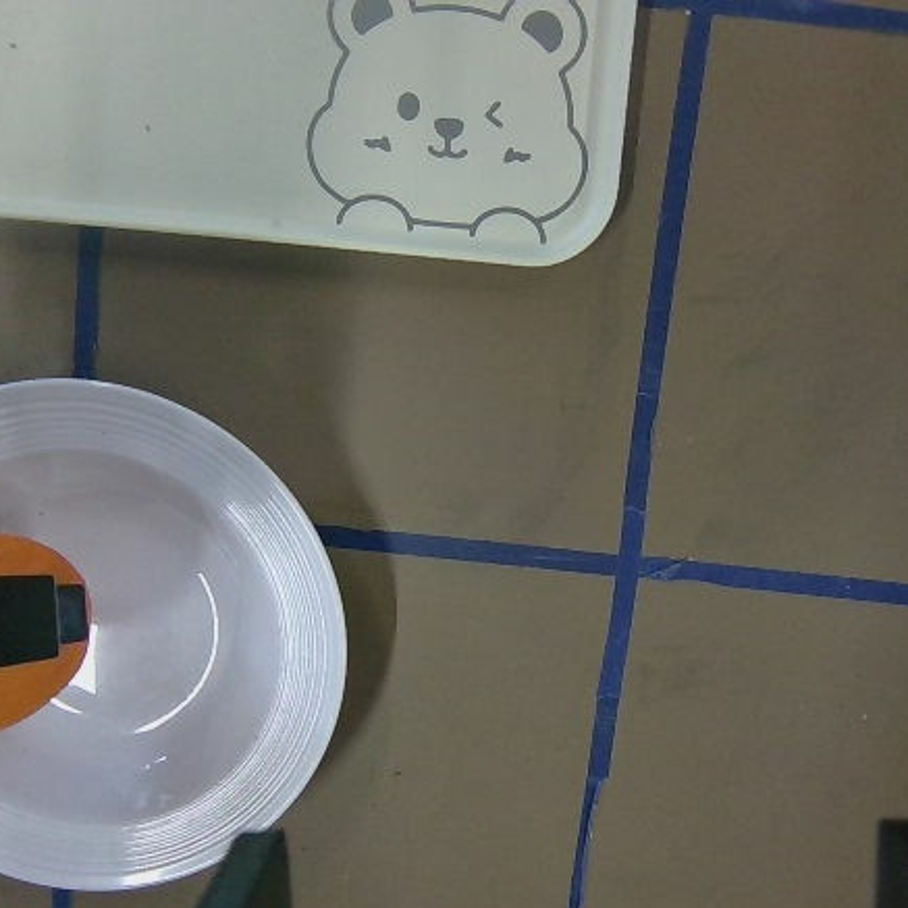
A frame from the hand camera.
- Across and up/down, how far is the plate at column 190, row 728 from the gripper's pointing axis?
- 15.5cm left / 7.6cm down.
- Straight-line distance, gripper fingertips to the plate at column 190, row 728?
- Approx. 31.9cm.
